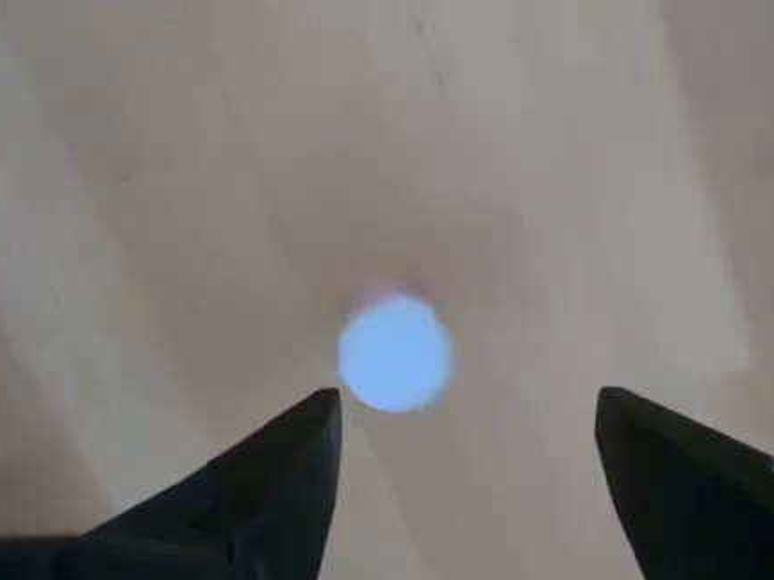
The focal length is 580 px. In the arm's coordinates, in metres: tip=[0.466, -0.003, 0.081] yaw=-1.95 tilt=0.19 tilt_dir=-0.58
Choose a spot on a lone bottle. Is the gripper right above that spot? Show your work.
Lone bottle: at (396, 356)
Spot straight below the gripper: (449, 377)
Error right in the image ~ -0.013 m
Error up in the image ~ 0.006 m
Image right, in the arm's axes = (cos(yaw), sin(yaw)) = (cos(-1.95), sin(-1.95)) = (-0.370, -0.929)
Image up, in the arm's axes = (-sin(yaw), cos(yaw)) = (0.929, -0.370)
Move = error right * image right + error up * image up = -0.013 * (-0.370, -0.929) + 0.006 * (0.929, -0.370) = (0.010, 0.010) m
New position = tip + move = (0.466, -0.003) + (0.010, 0.010) = (0.476, 0.007) m
Distance to move = sqrt(0.010**2 + 0.010**2) = 0.014 m
Lined up (within 0.02 m)? 0.014 < 0.02, so yes
